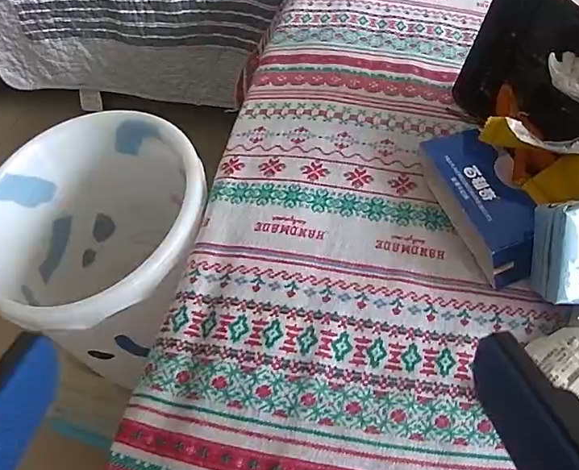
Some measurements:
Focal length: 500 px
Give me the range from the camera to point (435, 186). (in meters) 0.294 meters
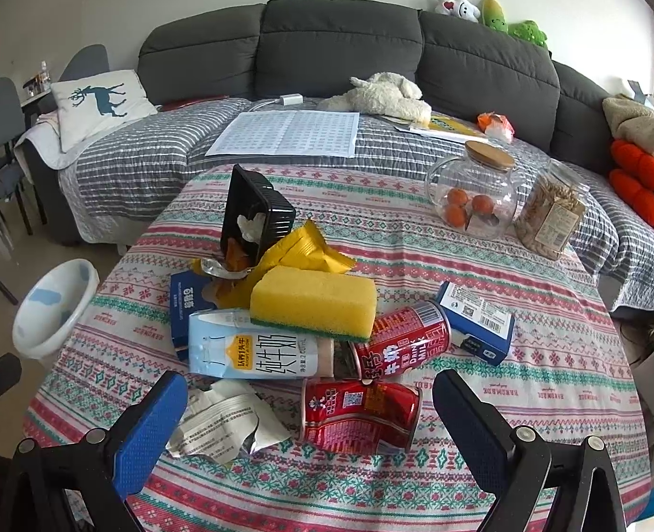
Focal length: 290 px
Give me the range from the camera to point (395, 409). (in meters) 0.172 meters
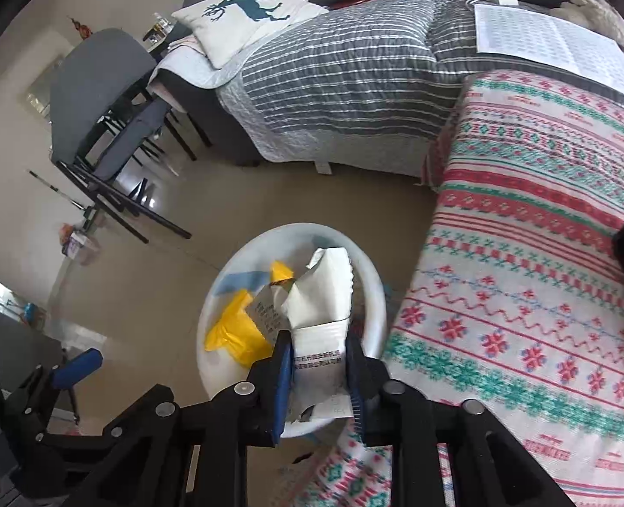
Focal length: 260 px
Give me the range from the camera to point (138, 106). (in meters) 1.591 meters
